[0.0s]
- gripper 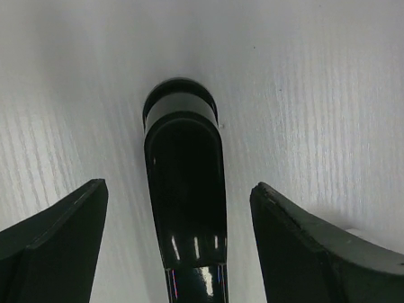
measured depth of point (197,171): 12.4 centimetres.
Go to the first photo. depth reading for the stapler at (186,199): 12.7 centimetres.
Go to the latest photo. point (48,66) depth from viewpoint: 16.5 centimetres.
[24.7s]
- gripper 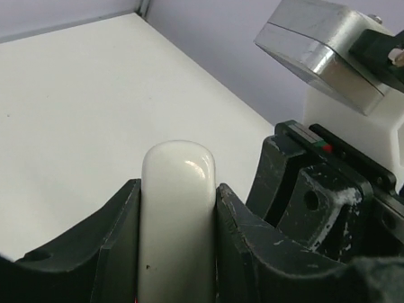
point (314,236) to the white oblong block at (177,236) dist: 5.4 centimetres.
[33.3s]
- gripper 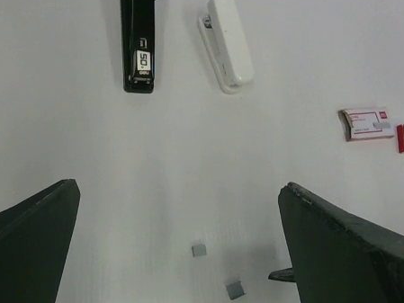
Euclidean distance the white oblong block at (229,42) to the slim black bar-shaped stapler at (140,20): 9.7 centimetres.
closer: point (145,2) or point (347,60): Point (145,2).
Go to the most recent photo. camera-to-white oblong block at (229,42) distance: 37.7 centimetres.
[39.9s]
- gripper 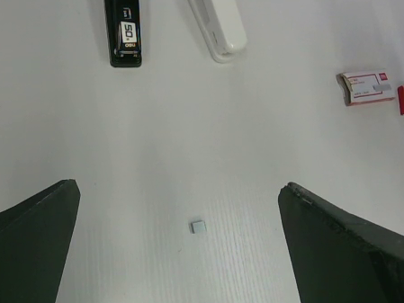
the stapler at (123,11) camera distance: 32.4 centimetres.
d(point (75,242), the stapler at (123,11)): 21.7 centimetres.
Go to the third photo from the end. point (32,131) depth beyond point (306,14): 39.5 centimetres.
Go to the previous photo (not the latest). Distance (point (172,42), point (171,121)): 9.9 centimetres.
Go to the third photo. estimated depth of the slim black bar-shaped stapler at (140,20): 34.9 centimetres.
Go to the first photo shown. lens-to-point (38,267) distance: 7.9 centimetres.
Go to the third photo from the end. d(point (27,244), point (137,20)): 62.0 centimetres.
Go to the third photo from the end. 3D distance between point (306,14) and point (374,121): 4.8 centimetres.
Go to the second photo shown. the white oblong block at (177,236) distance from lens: 12.0 centimetres.
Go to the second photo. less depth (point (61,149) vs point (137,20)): Point (61,149).
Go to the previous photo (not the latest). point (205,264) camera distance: 35.0 centimetres.
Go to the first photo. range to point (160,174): 12.3 centimetres.
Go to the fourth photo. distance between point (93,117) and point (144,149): 5.9 centimetres.
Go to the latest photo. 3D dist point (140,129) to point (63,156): 7.7 centimetres.
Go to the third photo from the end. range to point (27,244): 41.3 centimetres.
